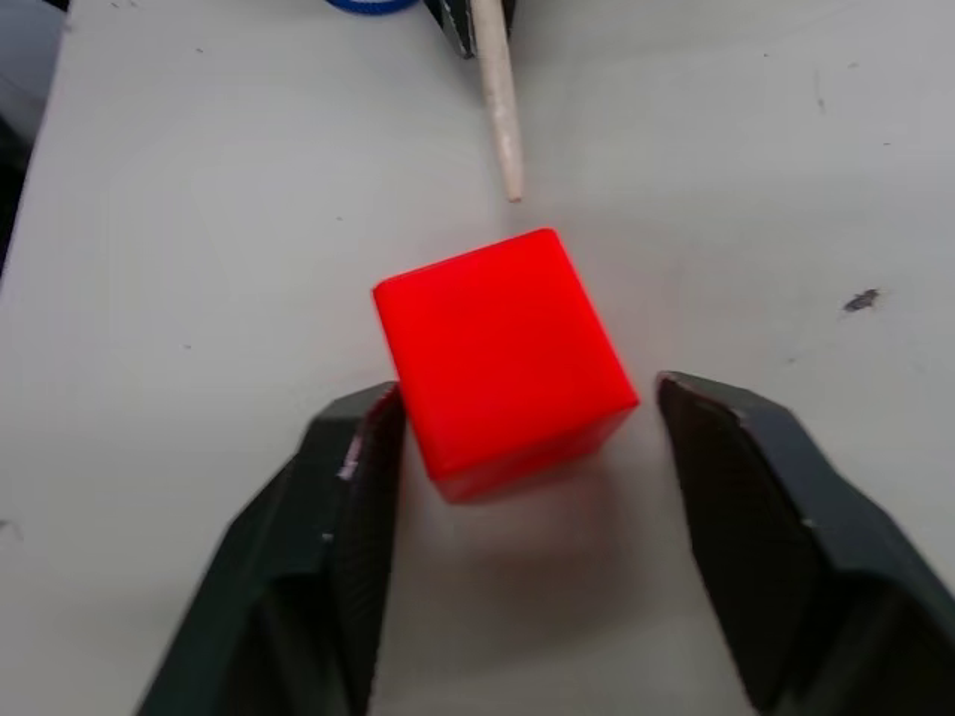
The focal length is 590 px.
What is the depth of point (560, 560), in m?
0.09
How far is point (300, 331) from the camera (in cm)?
10.4
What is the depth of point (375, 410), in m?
0.08
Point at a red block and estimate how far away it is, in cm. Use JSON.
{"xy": [515, 387], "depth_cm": 7.6}
